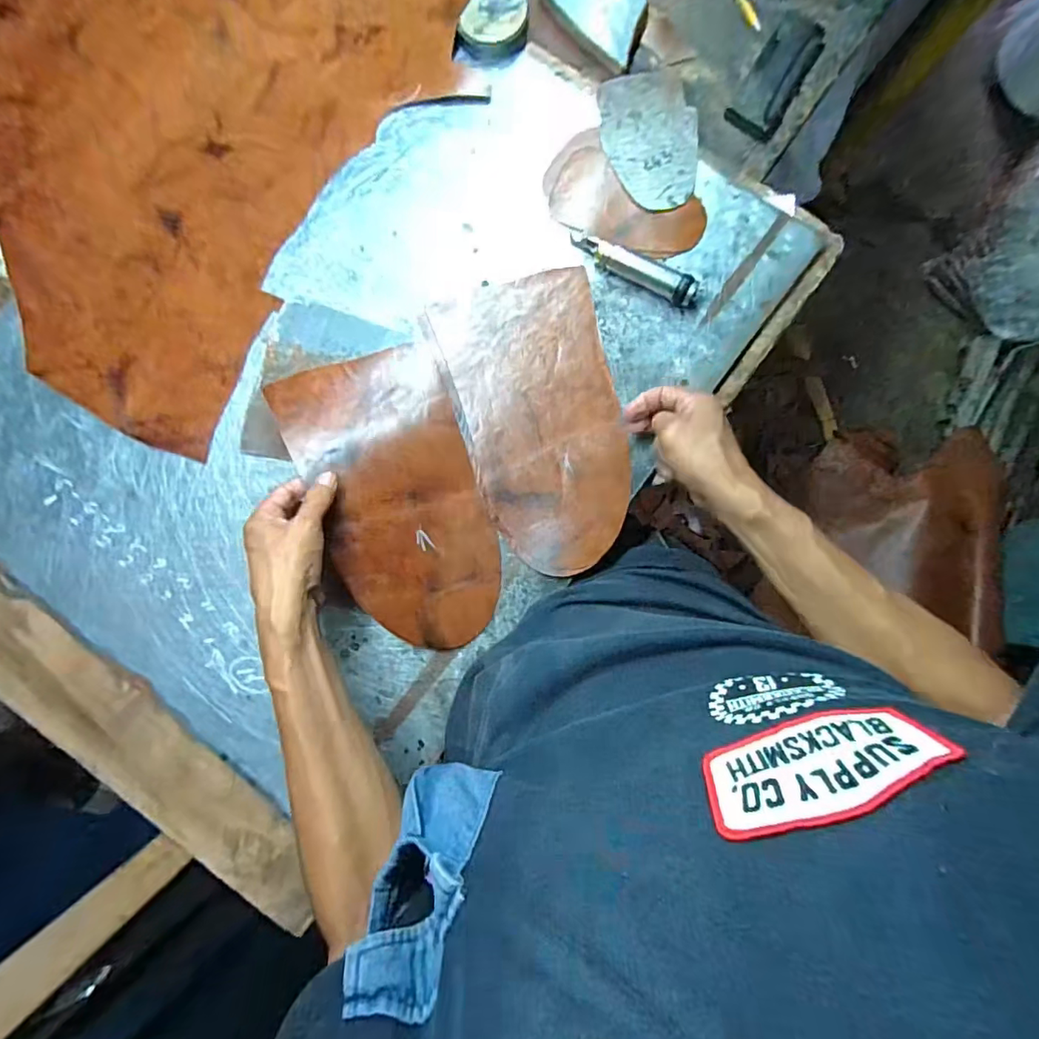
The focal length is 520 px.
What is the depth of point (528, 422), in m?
0.52
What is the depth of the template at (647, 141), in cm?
54.9
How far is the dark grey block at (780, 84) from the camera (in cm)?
58.2
